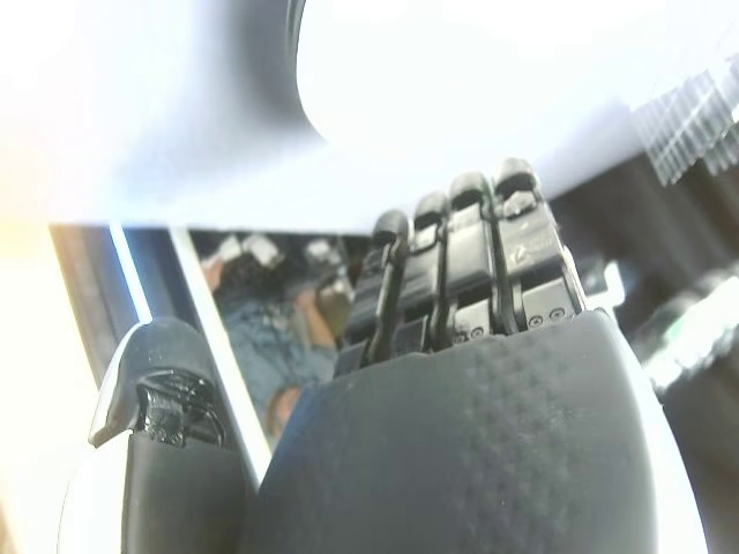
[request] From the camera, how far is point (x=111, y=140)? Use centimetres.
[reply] Depth: 18.8 cm.
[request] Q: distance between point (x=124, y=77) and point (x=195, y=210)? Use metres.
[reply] I'd say 0.133 m.
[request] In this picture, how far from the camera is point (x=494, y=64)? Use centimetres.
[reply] Close to 27.4 cm.
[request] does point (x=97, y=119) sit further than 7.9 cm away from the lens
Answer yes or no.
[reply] yes
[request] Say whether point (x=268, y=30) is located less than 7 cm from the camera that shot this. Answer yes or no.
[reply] no
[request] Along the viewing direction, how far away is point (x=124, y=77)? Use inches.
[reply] Close to 6.3 in.
